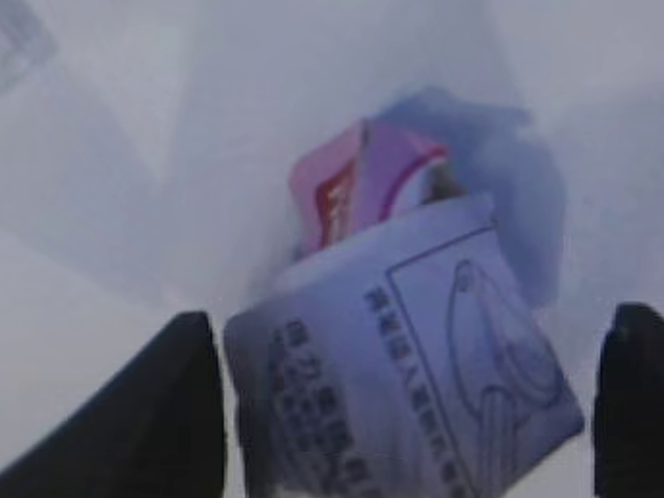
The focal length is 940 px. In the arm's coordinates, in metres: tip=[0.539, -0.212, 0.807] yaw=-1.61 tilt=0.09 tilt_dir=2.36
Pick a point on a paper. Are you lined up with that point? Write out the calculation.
Paper: at (404, 390)
Spot straight below the gripper: (401, 335)
Gap right in the image ≈ 0.001 m
Gap up in the image ≈ 0.007 m, after correcting for the viewing angle (in raw pixels, the point is below the landing spot)
Image right, in the arm's axes = (cos(yaw), sin(yaw)) = (cos(-1.61), sin(-1.61)) = (-0.039, -0.999)
Image up, in the arm's axes = (-sin(yaw), cos(yaw)) = (0.999, -0.039)
Move = gap right × image right + gap up × image up = 0.001 × (-0.039, -0.999) + 0.007 × (0.999, -0.039) = (0.007, -0.001) m
Goal = tip + move = (0.539, -0.212) + (0.007, -0.001) = (0.546, -0.213) m
Distance to move = √(0.007² + (-0.001)²) = 0.007 m
Lined up (within 0.02 m)? 0.007 < 0.02, so yes
